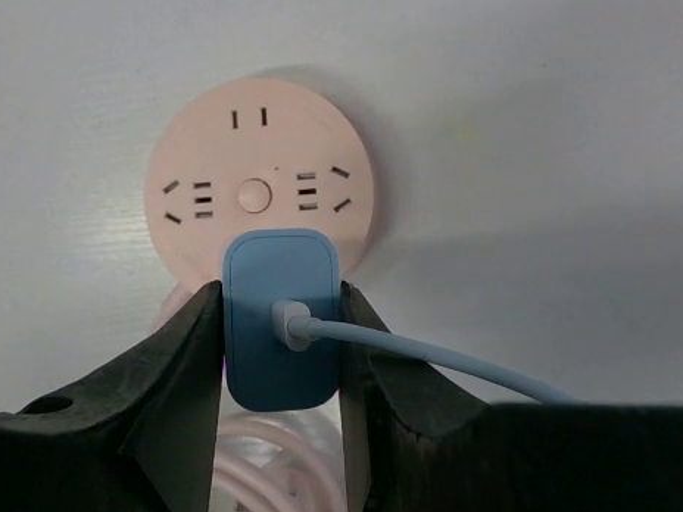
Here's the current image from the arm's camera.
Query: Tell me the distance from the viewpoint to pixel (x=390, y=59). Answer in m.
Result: 0.26
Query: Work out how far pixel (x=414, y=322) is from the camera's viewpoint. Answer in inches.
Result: 10
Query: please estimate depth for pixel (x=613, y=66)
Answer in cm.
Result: 25
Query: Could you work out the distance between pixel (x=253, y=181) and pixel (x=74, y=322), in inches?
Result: 5
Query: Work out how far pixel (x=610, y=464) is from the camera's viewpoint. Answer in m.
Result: 0.03
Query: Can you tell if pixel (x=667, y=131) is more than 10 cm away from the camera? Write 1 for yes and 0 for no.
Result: 1
